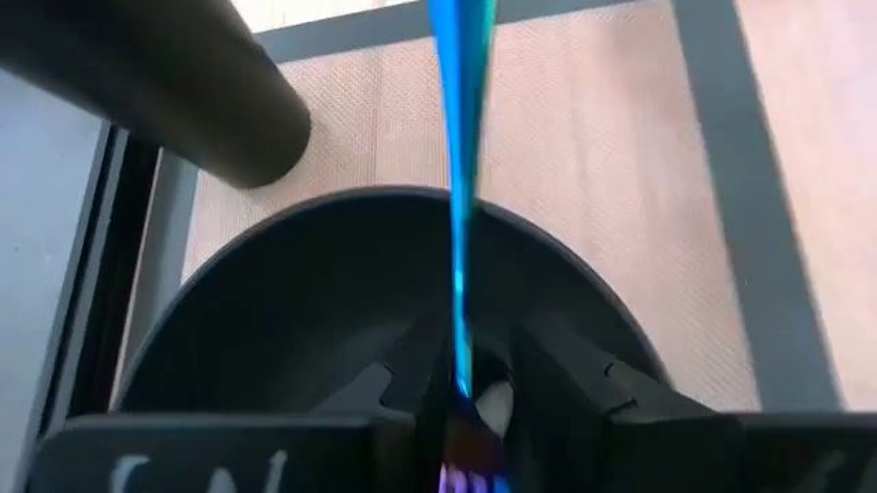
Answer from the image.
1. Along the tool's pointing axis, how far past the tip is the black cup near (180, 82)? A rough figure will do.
Ignoring sideways offset, the black cup near (180, 82) is ahead of the fingertips along the approach axis by 7 centimetres.
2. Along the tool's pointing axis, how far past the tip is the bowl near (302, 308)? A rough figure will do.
Ignoring sideways offset, the bowl near (302, 308) is ahead of the fingertips along the approach axis by 3 centimetres.
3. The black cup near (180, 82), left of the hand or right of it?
In the photo, the black cup near (180, 82) is found to the left of the gripper.
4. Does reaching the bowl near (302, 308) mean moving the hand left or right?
The lateral correction needed for the bowl near (302, 308) is to the left.
